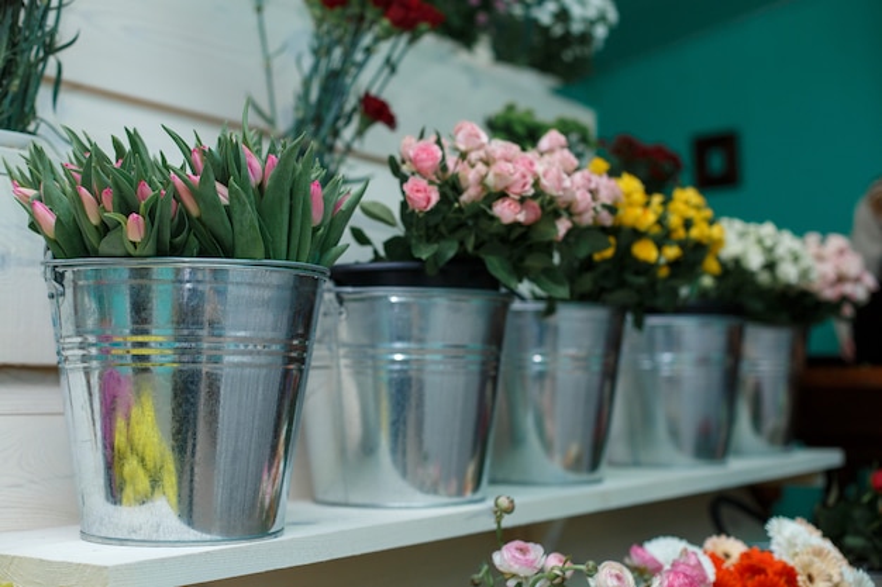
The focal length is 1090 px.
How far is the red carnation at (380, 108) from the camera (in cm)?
134.2
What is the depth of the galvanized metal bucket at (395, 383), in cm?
111.3
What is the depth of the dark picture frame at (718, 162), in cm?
350.4
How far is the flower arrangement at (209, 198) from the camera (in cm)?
86.7
